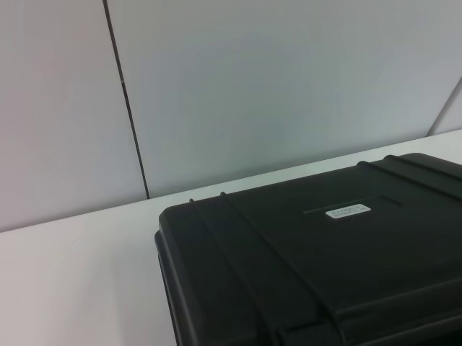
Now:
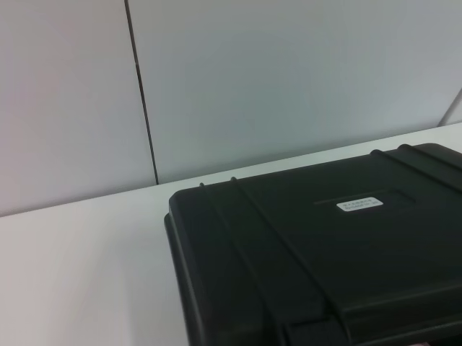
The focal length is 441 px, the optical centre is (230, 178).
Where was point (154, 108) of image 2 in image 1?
[142, 124]
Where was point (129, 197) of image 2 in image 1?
[120, 212]
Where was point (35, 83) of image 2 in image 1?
[22, 102]
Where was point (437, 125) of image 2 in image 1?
[426, 134]
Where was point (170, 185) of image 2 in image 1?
[161, 199]
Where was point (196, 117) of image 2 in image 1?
[185, 132]
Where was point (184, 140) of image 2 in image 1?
[173, 155]
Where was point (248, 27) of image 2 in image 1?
[232, 44]
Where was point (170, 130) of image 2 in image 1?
[158, 145]
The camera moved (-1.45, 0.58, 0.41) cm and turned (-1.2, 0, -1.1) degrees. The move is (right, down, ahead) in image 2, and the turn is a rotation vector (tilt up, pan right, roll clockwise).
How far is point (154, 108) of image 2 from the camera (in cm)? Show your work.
Same point in image 1: (142, 124)
Lens distortion: small
With the camera's turn undone = (142, 124) rotated by (1.2, 0, 1.1) degrees = (143, 113)
Shift in x = 143 - 154 = -11 px
Pixels from centre = 143 - 230 = -87 px
Depth = (focal length * move right - pixels from centre * move ahead) / shift = (441 * (-1.45) - (-87) * 0.41) / (-11) = (-639.45 - (-35.67)) / (-11) = -603.78 / (-11) = 54.9 cm
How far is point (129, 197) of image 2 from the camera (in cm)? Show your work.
Same point in image 1: (120, 212)
Lens distortion: small
With the camera's turn undone = (120, 212) rotated by (1.2, 0, 1.1) degrees = (120, 201)
Shift in x = 120 - 129 = -9 px, too small to triangulate
Depth by eye ~ 63.7 cm
